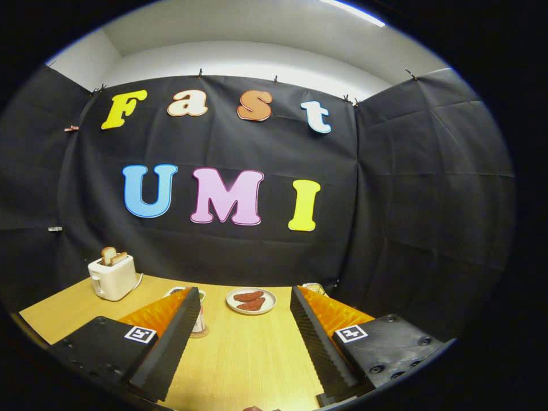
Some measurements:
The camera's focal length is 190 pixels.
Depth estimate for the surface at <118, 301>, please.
424 millimeters.
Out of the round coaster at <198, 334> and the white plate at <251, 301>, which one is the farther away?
The white plate.
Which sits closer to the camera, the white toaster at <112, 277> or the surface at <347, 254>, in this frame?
The white toaster at <112, 277>.
